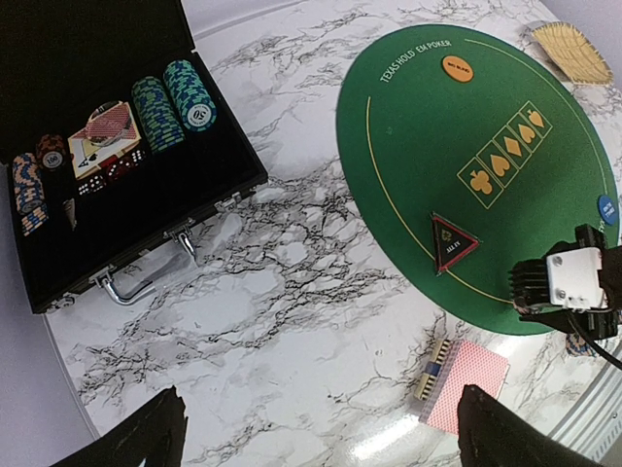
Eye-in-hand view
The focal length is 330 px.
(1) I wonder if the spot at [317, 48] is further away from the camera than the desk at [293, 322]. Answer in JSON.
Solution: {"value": true}
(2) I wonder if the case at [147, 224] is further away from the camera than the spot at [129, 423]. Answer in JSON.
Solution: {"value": true}
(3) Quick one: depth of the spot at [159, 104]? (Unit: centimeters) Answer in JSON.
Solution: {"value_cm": 30.9}
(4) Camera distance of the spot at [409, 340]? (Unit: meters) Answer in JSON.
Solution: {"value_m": 0.312}
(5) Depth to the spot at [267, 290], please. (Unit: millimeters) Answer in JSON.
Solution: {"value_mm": 314}
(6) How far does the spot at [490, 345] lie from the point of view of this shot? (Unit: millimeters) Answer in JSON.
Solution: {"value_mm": 316}
